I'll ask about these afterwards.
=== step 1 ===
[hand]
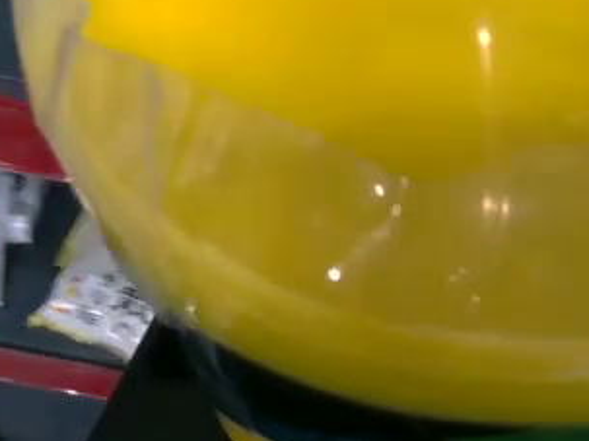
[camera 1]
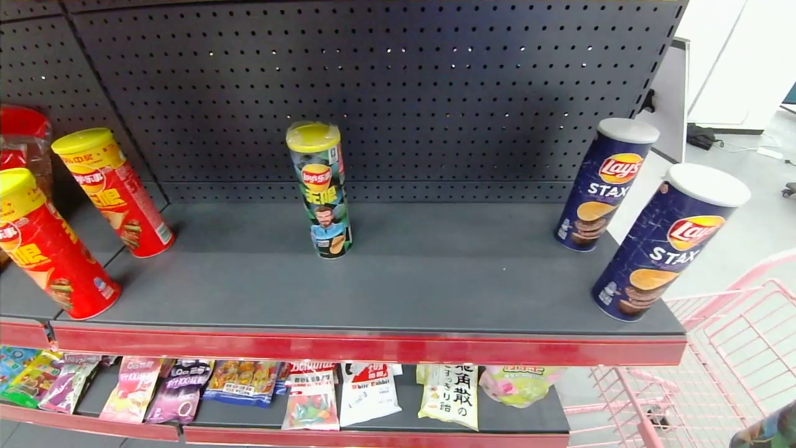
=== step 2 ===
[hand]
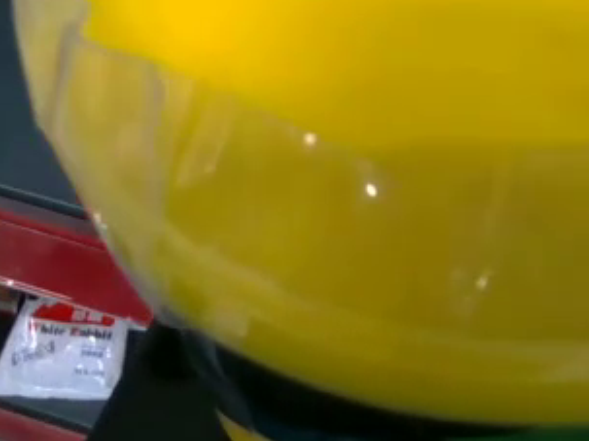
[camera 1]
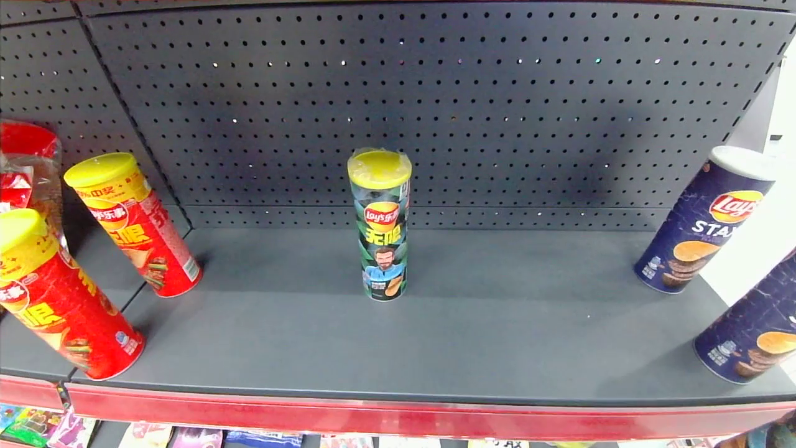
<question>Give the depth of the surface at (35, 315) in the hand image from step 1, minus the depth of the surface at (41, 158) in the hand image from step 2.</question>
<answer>0.371 m</answer>
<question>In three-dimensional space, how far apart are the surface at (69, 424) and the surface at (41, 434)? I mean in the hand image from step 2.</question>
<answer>approx. 0.035 m</answer>
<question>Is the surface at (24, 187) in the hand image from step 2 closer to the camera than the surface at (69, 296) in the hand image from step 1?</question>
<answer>yes</answer>
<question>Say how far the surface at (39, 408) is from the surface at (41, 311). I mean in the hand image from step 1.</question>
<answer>approx. 0.420 m</answer>
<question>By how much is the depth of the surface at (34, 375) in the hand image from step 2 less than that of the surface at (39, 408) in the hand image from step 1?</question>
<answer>0.357 m</answer>
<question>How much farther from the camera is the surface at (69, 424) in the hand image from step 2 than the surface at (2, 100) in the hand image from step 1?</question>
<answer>0.338 m</answer>
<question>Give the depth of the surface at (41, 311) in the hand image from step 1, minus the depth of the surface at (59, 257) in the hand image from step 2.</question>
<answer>0.386 m</answer>
